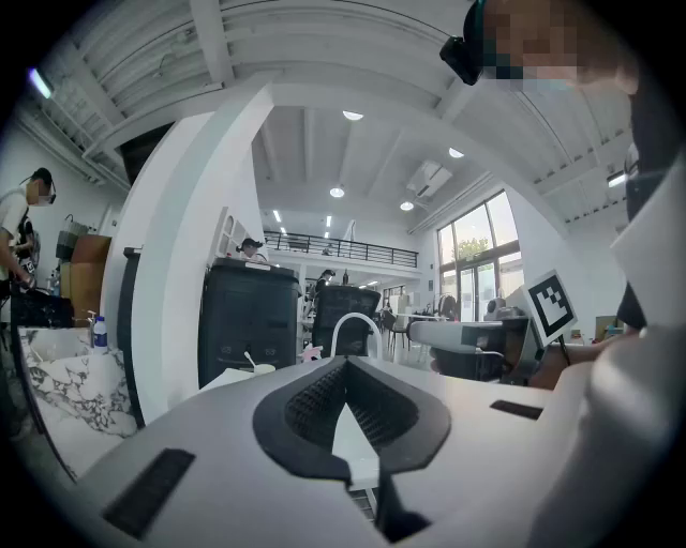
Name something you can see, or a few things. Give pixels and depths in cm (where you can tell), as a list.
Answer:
- thin white toothbrush handle (250,360)
- white faucet (355,315): 57.0 cm

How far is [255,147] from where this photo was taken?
4.00 meters

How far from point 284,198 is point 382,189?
3.81 m

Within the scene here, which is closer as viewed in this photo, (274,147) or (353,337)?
(353,337)

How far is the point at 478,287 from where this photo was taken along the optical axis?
407.9 centimetres

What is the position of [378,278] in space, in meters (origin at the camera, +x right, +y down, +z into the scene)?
(1.495, 0.181, 6.737)

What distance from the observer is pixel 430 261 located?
237.26 inches

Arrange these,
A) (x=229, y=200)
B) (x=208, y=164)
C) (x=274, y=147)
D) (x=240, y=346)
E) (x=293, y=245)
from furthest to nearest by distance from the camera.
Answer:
(x=293, y=245) > (x=274, y=147) > (x=229, y=200) > (x=240, y=346) > (x=208, y=164)

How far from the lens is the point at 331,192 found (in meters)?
5.48

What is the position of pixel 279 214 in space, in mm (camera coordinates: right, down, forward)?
(-2670, -2499, 6221)

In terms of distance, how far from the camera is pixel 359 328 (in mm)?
1266

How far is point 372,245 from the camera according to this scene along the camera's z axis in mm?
6411

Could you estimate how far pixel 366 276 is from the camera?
6.62 m

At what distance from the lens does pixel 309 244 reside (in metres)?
6.25

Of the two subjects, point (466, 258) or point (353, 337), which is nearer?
point (353, 337)

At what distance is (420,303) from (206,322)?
687.0 centimetres

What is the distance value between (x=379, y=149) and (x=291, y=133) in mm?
2767

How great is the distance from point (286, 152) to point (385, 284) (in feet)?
21.06
